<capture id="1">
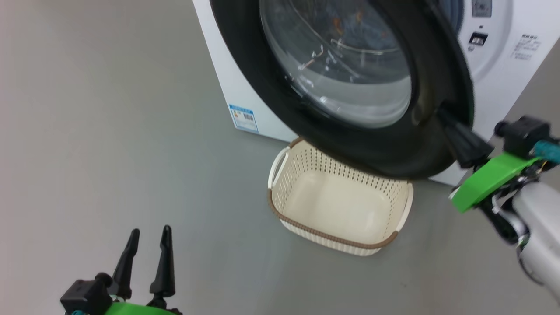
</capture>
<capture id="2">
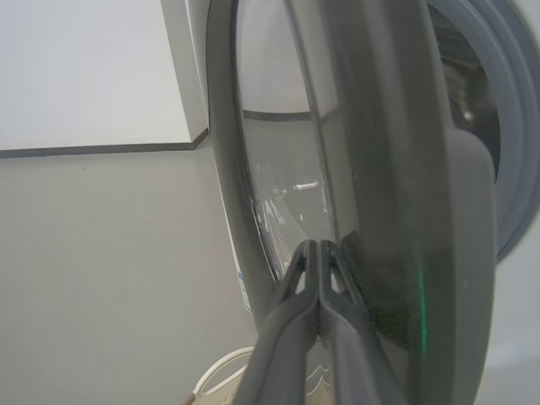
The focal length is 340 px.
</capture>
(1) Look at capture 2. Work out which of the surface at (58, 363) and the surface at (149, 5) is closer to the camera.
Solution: surface at (58, 363)
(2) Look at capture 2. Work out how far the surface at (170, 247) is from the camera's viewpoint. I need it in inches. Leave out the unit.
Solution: 43.8
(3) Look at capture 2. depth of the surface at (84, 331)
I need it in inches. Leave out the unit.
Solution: 32.7
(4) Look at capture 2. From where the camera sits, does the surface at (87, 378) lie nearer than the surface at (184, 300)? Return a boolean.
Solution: True
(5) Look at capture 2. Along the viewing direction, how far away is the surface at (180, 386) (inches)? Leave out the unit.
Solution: 25.8
